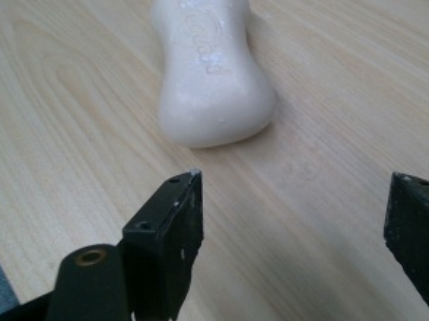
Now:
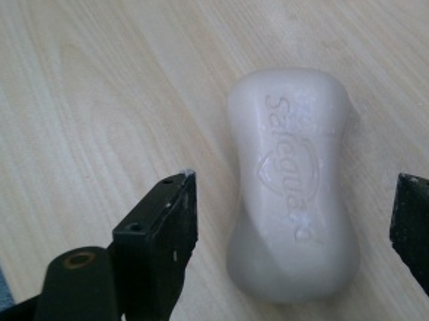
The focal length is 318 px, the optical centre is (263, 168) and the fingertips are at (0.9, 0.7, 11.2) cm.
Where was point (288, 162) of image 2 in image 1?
[196, 27]
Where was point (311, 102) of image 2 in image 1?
out of view
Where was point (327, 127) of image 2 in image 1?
[225, 2]
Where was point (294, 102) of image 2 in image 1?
out of view
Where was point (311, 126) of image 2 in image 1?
[212, 2]
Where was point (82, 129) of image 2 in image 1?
[35, 76]
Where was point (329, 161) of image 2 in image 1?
[229, 21]
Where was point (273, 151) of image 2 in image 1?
[183, 22]
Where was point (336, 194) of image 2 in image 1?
[241, 44]
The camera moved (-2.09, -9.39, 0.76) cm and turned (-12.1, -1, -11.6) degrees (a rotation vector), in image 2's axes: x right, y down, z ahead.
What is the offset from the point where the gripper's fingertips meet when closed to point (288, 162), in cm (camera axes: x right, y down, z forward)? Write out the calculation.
Same point in image 1: (196, 27)
Lens distortion: small
With the camera's turn undone = (196, 27) rotated by (12.1, 1, 11.6) degrees = (234, -74)
Shift in y = -74 - 162 = -236 px
Pixels from centre = -74 - 168 = -242 px
Depth = (focal length · move down - pixels from centre · move ahead) / shift = (318 · (-9.39) - (-242) · 0.76) / (-236) = (-2986.02 - (-183.92)) / (-236) = -2802.1 / (-236) = 11.9 cm
Right of the camera = (x - centre x) · depth / focal length = (288 - 263) · 11.9 / 318 = 0.9 cm
Down from the camera = (y - centre y) · depth / focal length = (162 - 168) · 11.9 / 318 = -0.2 cm
From the fingertips = (right, down, depth) - fingertips = (0.9, -0.2, 11.9) - (0.9, 0.7, 11.2) = (0.0, -0.9, 0.7) cm
Between the fingers? maybe
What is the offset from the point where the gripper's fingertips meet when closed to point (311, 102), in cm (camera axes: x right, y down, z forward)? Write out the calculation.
Same point in image 1: out of view, so can't triangulate
Estimated depth ≈ 12.2 cm
Right of the camera = (x - centre x) · depth / focal length = (311 - 263) · 12.2 / 318 = 1.8 cm
Down from the camera = (y - centre y) · depth / focal length = (102 - 168) · 12.2 / 318 = -2.5 cm
From the fingertips = (right, down, depth) - fingertips = (1.8, -2.5, 12.2) - (0.9, 0.7, 11.2) = (0.9, -3.2, 1.0) cm
Between the fingers? no
